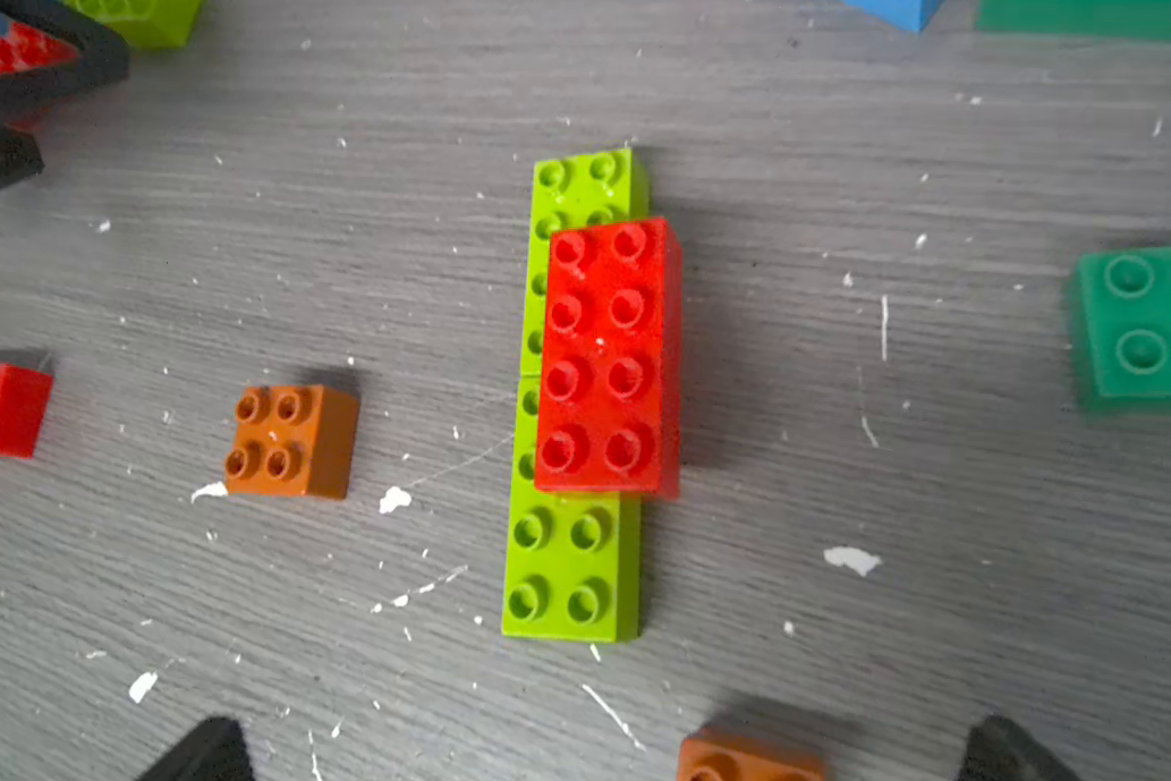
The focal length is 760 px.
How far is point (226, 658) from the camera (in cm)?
24.7
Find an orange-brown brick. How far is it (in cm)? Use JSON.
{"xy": [290, 456], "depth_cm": 23.7}
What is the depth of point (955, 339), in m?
0.20
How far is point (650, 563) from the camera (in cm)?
20.8
